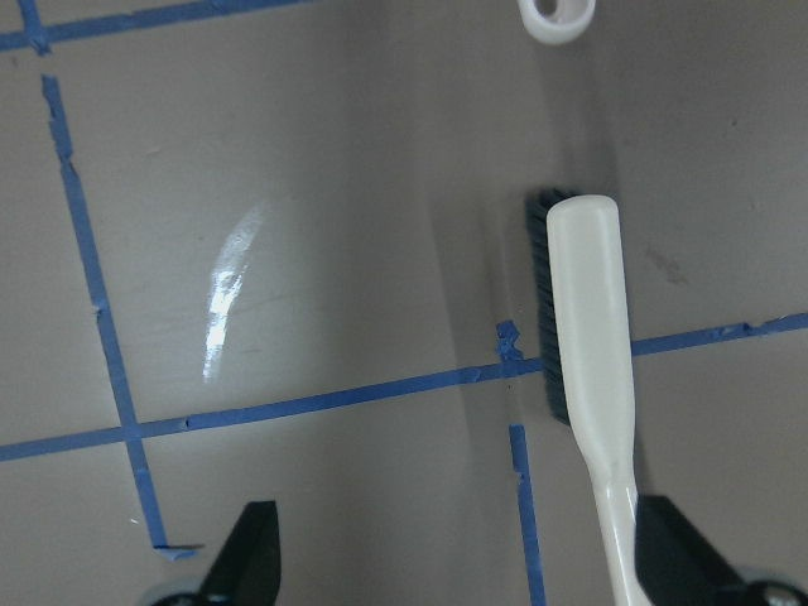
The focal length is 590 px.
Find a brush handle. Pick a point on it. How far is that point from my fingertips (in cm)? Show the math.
Where the fingertips would meet: at (452, 515), depth ≈ 16.0 cm
Brush handle: at (585, 246), depth ≈ 30.2 cm
Forward = object depth - fingertip depth = 30.2 - 16.0 = 14.2 cm
Right of the fingertips ≈ 7.9 cm
Down from the fingertips ≈ -8.8 cm
Total distance = √(forward² + right² + down²) = √(14.2² + 7.9² + (-8.8)²) = 18.5 cm
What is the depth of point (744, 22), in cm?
34.1
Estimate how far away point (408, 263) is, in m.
0.356
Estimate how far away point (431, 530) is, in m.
0.386
